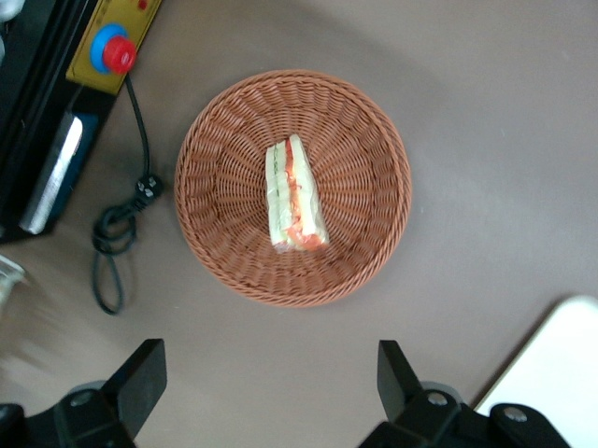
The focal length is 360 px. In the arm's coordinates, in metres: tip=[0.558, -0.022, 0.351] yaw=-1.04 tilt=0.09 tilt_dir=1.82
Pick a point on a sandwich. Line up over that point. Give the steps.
Sandwich: pixel (295, 194)
Spot straight below the gripper: (308, 246)
Gap right in the picture ≈ -0.015 m
Gap up in the picture ≈ 0.056 m
Picture right, in the arm's axes = (cos(yaw), sin(yaw)) = (cos(-1.04), sin(-1.04)) = (0.506, -0.862)
Picture up, in the arm's axes = (-sin(yaw), cos(yaw)) = (0.862, 0.506)
Move = gap right × picture right + gap up × picture up = -0.015 × (0.506, -0.862) + 0.056 × (0.862, 0.506) = (0.041, 0.041) m
Target = tip + move = (0.558, -0.022) + (0.041, 0.041) = (0.599, 0.019) m
Distance to move = √(0.041² + 0.041²) = 0.058 m
Already lined up (within 0.02 m)? 0.058 ≥ 0.02, so no
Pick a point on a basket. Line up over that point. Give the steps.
Basket: pixel (373, 121)
Spot straight below the gripper: (308, 246)
Gap right in the picture ≈ 0.073 m
Gap up in the picture ≈ 0.139 m
Picture right, in the arm's axes = (cos(yaw), sin(yaw)) = (cos(-1.04), sin(-1.04)) = (0.506, -0.862)
Picture up, in the arm's axes = (-sin(yaw), cos(yaw)) = (0.862, 0.506)
Move = gap right × picture right + gap up × picture up = 0.073 × (0.506, -0.862) + 0.139 × (0.862, 0.506) = (0.157, 0.007) m
Target = tip + move = (0.558, -0.022) + (0.157, 0.007) = (0.715, -0.015) m
Distance to move = √(0.157² + 0.007²) = 0.157 m
Already lined up (within 0.02 m)? 0.157 ≥ 0.02, so no
